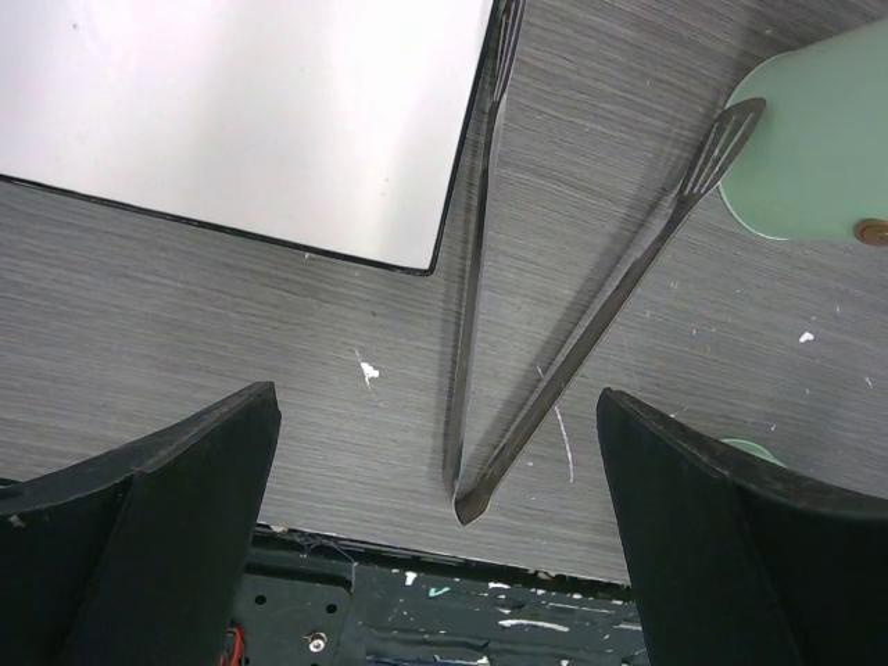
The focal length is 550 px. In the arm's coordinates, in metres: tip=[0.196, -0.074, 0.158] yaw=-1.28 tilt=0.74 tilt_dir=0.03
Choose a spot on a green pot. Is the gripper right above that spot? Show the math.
Green pot: pixel (809, 176)
Where the gripper would land: (376, 319)
Offset right in the picture ≈ 0.197 m
Offset up in the picture ≈ 0.073 m
Picture right, in the arm's axes = (cos(yaw), sin(yaw)) = (cos(-1.28), sin(-1.28)) = (0.287, -0.958)
Picture up, in the arm's axes = (-sin(yaw), cos(yaw)) = (0.958, 0.287)
Move = offset right × picture right + offset up × picture up = 0.197 × (0.287, -0.958) + 0.073 × (0.958, 0.287) = (0.126, -0.168) m
Target = tip + move = (0.196, -0.074) + (0.126, -0.168) = (0.322, -0.242) m
Distance to move = √(0.126² + (-0.168)²) = 0.210 m
Lined up (within 0.02 m)? 0.210 ≥ 0.02, so no
